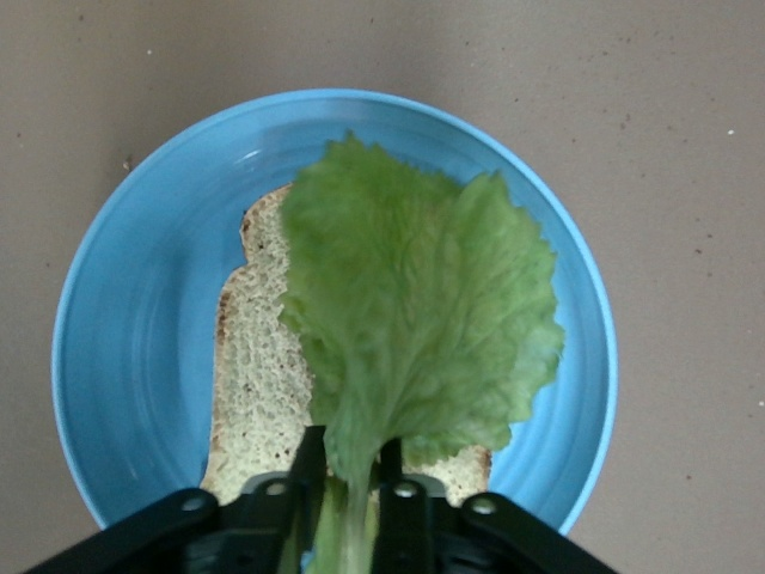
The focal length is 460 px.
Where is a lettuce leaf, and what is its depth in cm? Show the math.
Position in the image: (420, 323)
Edges: (305, 359), (563, 331)
Apparent span = √((563 - 305)² + (359 - 331)²) = 260 px
Real span ≈ 7.9 cm
Distance = focal length × real span / apparent span = 460 × 7.9 / 260 = 14.0 cm
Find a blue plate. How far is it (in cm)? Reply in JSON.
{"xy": [132, 359], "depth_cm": 17.1}
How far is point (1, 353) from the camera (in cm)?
18.8
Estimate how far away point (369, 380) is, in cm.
13.1
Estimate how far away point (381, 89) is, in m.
0.178
